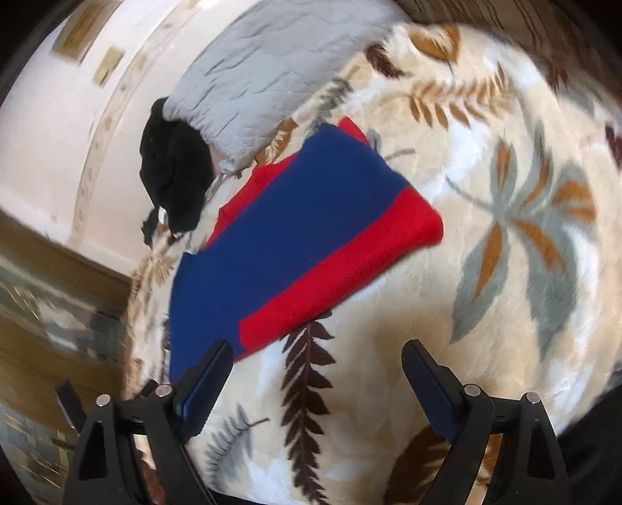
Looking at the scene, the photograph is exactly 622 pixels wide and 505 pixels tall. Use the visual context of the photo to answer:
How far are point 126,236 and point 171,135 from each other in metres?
0.771

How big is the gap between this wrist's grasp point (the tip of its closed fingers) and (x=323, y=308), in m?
0.056

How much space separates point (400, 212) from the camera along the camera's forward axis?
0.489 ft

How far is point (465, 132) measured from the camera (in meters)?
0.161

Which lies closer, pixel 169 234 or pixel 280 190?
pixel 280 190

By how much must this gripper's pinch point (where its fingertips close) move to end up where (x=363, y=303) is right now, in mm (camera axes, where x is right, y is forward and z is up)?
(35, 47, 14)

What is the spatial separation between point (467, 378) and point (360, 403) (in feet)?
0.241

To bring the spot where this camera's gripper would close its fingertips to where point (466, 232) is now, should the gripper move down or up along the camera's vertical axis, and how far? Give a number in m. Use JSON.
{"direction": "up", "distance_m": 0.064}

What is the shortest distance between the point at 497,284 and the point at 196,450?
379 mm

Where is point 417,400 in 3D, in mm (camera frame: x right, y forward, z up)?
(63, 123, -78)

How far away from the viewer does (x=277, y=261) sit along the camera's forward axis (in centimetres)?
22.9

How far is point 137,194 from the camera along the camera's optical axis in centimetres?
86.1

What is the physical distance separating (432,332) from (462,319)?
0.068ft

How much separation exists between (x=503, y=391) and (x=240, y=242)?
31.7 centimetres

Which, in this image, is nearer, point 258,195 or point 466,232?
point 466,232

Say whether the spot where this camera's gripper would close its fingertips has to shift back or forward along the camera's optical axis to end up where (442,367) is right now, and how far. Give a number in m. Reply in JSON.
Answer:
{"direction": "back", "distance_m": 0.048}

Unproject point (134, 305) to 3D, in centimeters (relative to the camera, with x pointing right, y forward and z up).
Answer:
(-69.6, 72.0, -12.1)

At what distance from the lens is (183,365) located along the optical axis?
29.5 centimetres

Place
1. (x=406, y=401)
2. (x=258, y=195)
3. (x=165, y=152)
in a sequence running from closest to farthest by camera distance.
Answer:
(x=406, y=401) → (x=258, y=195) → (x=165, y=152)

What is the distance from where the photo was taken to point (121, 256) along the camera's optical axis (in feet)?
3.702

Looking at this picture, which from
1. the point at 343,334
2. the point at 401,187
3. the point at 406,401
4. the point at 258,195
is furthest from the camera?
the point at 258,195

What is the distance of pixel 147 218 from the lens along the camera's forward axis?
94.8 centimetres

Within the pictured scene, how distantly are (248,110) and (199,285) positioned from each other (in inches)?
13.59

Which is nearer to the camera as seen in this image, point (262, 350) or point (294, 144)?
point (262, 350)

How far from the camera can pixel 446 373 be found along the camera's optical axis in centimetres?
7.8

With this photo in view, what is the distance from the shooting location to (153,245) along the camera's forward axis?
68.9 cm

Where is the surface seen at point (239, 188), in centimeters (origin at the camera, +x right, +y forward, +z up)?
(-15.4, 44.7, 17.3)
